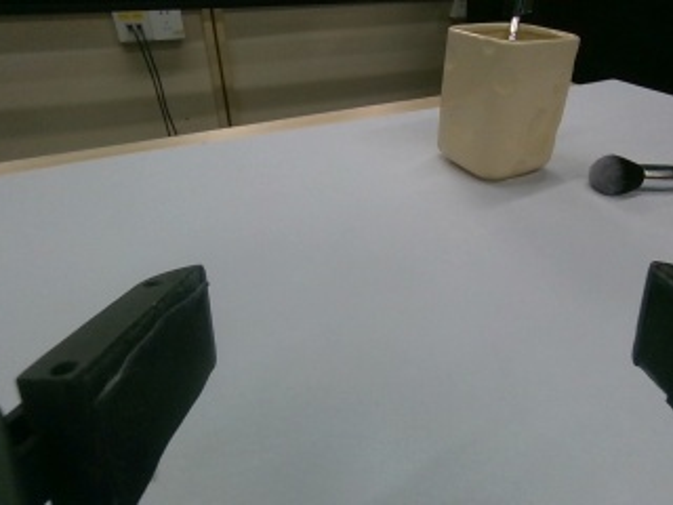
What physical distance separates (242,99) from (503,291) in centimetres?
144.6

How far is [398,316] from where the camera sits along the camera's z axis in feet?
0.787

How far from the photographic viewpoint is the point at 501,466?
170 millimetres

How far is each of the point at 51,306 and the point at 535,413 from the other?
24.9 cm

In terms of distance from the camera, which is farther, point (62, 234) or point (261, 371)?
point (62, 234)

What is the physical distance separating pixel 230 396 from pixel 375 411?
63 millimetres

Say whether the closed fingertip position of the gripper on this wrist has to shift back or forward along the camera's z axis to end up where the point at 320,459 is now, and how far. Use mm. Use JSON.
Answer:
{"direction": "forward", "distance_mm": 64}

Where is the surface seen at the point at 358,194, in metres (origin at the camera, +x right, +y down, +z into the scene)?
(0.018, -0.044, 0.353)

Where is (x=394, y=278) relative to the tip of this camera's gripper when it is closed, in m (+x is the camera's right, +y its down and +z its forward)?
(0.014, 0.008, 0.155)

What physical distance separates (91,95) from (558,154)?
51.62 inches

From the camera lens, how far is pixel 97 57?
1.284m

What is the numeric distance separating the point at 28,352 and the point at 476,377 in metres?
0.211

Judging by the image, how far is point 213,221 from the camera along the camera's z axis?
32.4cm

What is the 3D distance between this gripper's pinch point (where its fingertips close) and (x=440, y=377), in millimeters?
110

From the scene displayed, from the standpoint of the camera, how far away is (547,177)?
0.372 metres

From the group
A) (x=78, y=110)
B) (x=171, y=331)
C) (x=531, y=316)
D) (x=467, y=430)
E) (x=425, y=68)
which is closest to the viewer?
(x=171, y=331)

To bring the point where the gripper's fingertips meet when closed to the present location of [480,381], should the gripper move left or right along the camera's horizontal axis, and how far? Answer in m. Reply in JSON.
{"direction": "right", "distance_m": 0.045}

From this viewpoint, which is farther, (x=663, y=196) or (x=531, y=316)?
(x=663, y=196)

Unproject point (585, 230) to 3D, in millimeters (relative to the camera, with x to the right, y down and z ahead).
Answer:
(174, -15, 304)

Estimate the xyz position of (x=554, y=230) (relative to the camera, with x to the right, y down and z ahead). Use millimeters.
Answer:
(151, -15, 305)

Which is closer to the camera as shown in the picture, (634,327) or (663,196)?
(634,327)

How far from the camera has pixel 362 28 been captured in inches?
63.14

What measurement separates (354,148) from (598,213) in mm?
217

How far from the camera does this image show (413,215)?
1.066ft

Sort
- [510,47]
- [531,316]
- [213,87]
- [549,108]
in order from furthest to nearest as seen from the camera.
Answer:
[213,87] → [549,108] → [510,47] → [531,316]

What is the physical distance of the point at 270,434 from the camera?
0.612ft

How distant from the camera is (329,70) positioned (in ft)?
5.335
